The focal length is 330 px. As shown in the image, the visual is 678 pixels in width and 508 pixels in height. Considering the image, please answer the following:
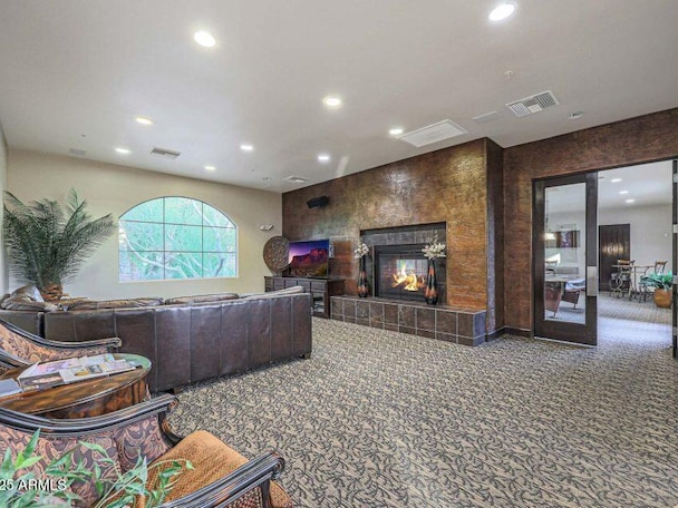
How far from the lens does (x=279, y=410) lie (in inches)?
105

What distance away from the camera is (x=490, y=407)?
273 cm

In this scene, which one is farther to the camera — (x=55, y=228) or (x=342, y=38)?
(x=55, y=228)

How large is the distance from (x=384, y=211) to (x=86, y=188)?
525cm

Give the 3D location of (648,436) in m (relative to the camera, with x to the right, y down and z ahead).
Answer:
(2.14, 1.26, 2.31)

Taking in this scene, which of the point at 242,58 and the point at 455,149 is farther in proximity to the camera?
the point at 455,149

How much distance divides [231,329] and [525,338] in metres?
4.20

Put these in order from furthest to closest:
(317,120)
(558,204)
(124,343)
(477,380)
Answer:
1. (558,204)
2. (317,120)
3. (477,380)
4. (124,343)

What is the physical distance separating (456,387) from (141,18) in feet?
12.9

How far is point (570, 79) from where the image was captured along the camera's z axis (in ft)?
10.4

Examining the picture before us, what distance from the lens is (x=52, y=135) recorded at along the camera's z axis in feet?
14.7

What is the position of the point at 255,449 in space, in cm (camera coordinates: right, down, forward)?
(-54, 127, 214)

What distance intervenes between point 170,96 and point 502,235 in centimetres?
477

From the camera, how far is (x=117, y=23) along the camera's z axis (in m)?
2.37

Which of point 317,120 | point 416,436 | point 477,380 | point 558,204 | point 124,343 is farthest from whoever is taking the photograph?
point 558,204

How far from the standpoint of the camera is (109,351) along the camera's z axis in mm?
2513

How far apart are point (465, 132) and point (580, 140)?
1539 mm

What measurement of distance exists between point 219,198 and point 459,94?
5.58 metres

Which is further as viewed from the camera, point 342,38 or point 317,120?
point 317,120

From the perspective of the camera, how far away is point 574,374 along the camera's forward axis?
345 centimetres

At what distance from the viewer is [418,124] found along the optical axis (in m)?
4.19

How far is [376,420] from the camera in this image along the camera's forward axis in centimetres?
251

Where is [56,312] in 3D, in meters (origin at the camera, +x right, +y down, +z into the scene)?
(-2.30, 0.48, 2.65)
